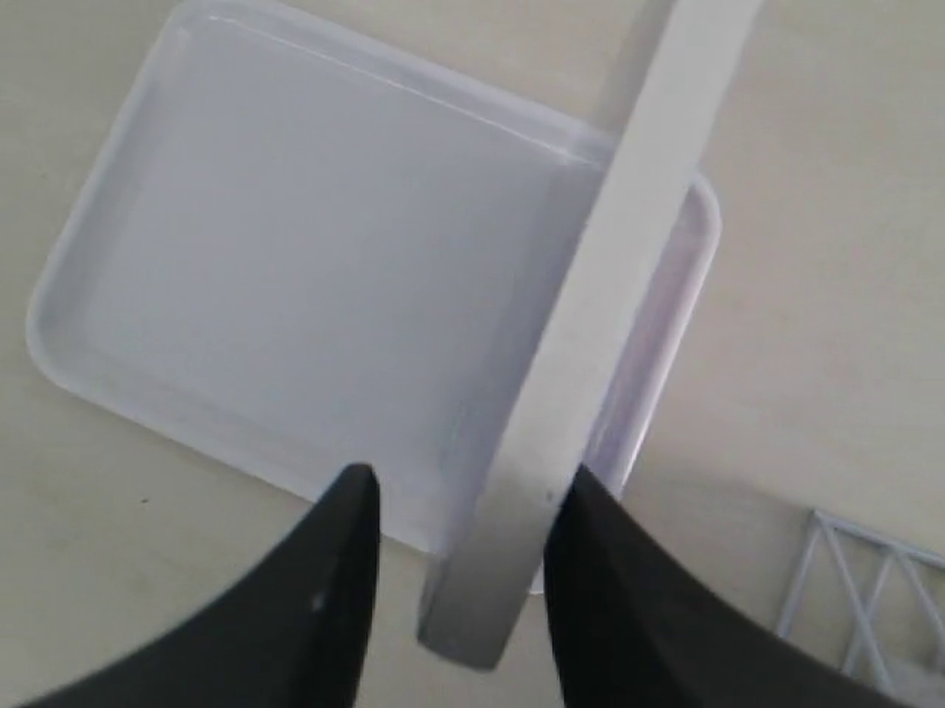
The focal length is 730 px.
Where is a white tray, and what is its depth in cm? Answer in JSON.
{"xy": [310, 258], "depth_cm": 31.9}
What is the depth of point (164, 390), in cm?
31.3
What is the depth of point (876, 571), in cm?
29.3
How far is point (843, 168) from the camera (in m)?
0.32
